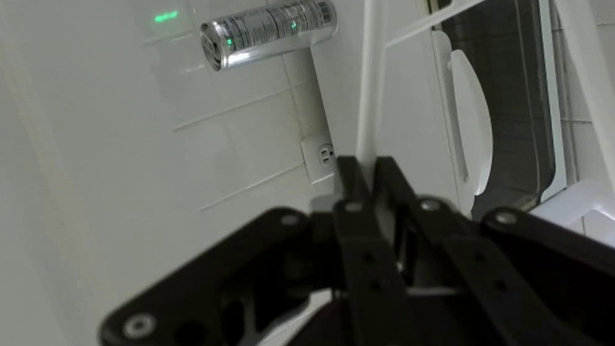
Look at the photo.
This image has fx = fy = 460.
1. I'm curious how wide the silver can is. Round it.
6 centimetres.
2. Longest visible extent of the silver can? Round it.
16 centimetres.
3. Along the viewing direction, how far away is the silver can? Round it.
51 centimetres.
